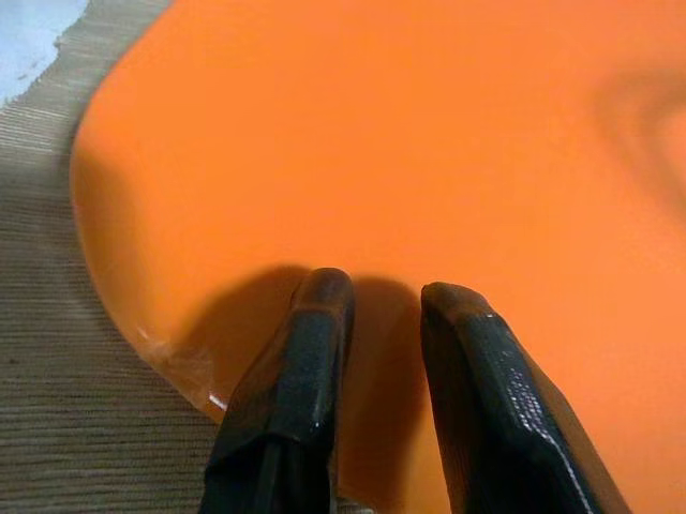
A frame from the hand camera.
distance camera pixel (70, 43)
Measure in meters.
About 0.172 m from the camera.
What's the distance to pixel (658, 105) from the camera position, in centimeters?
I'd estimate 16.0 cm.
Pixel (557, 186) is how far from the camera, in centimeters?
Roughly 14.0 cm.
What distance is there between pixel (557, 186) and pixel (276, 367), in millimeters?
My estimate is 116 mm.
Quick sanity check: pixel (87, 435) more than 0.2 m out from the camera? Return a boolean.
false
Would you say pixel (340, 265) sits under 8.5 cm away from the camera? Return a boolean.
false
